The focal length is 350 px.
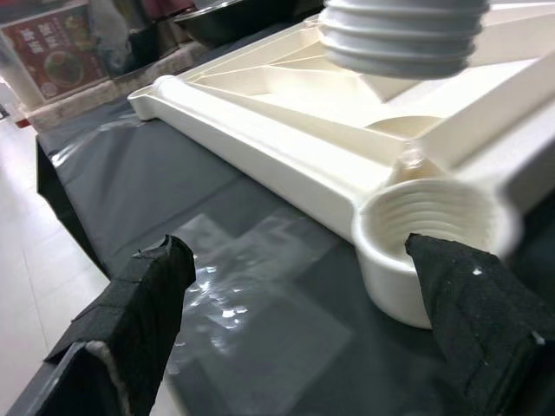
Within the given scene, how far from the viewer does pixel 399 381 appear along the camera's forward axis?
0.119 m

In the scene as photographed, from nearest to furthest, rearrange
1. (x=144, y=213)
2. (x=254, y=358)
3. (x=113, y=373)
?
(x=113, y=373) → (x=254, y=358) → (x=144, y=213)

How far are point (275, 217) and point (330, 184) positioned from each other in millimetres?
47

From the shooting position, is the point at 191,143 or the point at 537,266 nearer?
the point at 537,266

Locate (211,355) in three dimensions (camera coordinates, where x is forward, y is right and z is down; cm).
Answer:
(14.9, -3.0, 6.3)

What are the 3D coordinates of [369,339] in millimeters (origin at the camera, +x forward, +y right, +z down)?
(134, 34, 51)

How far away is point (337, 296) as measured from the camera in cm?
15.4

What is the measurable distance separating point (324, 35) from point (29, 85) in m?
1.038

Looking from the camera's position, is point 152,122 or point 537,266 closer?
point 537,266

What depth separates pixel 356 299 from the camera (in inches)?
5.90

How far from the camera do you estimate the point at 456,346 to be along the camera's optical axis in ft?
0.254

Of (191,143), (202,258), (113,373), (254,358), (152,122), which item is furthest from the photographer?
(152,122)

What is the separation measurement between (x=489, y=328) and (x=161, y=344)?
2.77 inches

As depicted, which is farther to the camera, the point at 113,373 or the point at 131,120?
the point at 131,120

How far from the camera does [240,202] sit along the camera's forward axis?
0.795 feet

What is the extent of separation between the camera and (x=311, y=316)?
5.92 inches

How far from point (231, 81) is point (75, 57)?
0.717 metres

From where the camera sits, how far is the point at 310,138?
0.724ft

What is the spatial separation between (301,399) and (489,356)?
0.250ft

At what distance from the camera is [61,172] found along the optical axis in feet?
1.349

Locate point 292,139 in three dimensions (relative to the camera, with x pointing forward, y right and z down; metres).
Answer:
(0.232, 0.008, -0.045)

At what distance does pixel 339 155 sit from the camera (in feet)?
0.655

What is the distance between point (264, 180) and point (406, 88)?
16.7 cm
